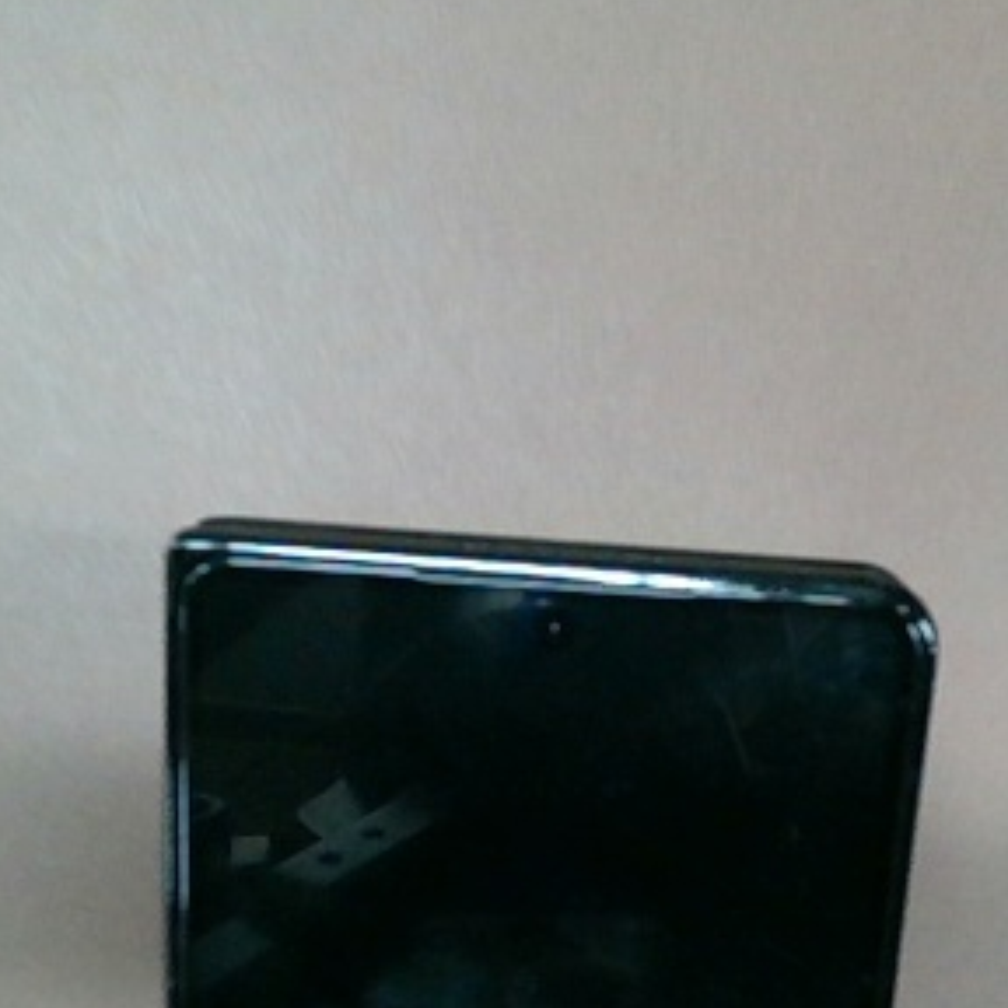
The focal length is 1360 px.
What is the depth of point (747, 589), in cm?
12.1
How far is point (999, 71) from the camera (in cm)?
20.5
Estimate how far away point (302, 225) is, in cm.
19.2
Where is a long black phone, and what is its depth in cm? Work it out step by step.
Position in the image: (544, 820)
Opposite edges: (173, 995), (890, 995)
Size in pixels = 890 - 173 = 717 px
Physical size ≈ 6.9 cm
Distance = focal length * physical size / size in pixels = 1360 * 6.9 / 717 = 13.1 cm
